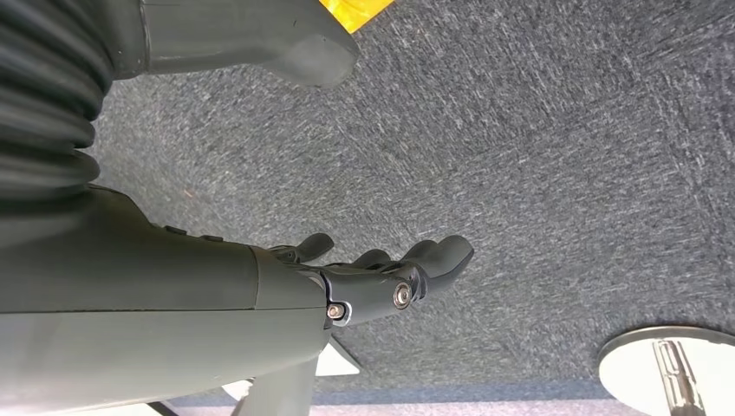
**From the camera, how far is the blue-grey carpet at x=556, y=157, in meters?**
About 0.385 meters.

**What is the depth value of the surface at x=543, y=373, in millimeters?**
The surface at x=543, y=373 sits about 592 millimeters away.

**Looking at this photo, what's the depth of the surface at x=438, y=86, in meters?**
Estimated at 0.377 meters.

